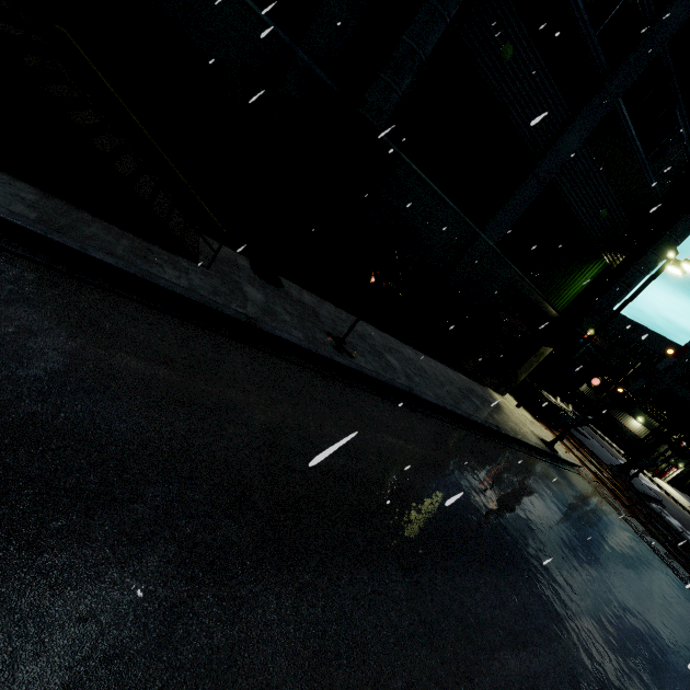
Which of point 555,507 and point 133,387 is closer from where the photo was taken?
point 133,387

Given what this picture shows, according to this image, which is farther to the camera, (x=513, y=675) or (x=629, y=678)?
(x=629, y=678)

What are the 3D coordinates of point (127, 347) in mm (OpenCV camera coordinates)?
(-2938, 44, 4754)

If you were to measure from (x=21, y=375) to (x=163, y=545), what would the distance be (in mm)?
2250

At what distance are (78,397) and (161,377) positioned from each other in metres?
1.06

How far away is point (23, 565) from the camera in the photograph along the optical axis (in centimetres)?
243

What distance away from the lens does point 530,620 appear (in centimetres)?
542

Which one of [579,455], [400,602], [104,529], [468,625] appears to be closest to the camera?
[104,529]

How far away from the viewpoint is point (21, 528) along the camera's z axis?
8.48 ft

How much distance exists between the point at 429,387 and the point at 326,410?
5.73 meters

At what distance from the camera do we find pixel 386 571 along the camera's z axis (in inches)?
174

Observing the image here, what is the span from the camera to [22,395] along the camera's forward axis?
336 cm

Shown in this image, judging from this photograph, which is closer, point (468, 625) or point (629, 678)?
point (468, 625)

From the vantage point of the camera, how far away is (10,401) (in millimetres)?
3257

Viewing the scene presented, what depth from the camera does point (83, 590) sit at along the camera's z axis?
2.52 metres

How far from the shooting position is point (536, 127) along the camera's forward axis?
11.3 metres

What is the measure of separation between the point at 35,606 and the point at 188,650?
1.08 metres

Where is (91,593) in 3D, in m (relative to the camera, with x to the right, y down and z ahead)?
(-1.83, 1.80, 2.54)

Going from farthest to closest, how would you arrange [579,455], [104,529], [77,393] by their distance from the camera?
[579,455]
[77,393]
[104,529]

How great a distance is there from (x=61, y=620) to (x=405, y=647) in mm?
3212

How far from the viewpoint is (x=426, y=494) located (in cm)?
651

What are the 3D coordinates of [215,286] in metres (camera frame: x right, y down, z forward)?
(-2.74, -1.23, 7.41)

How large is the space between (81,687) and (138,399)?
263cm
